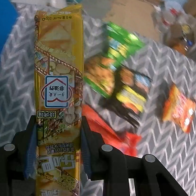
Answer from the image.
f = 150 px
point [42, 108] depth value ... 3.9 in
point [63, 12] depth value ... 4.0 in
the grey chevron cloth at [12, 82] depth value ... 10.8 in
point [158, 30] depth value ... 42.8 in
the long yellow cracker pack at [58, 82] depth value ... 4.0 in
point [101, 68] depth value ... 10.3 in
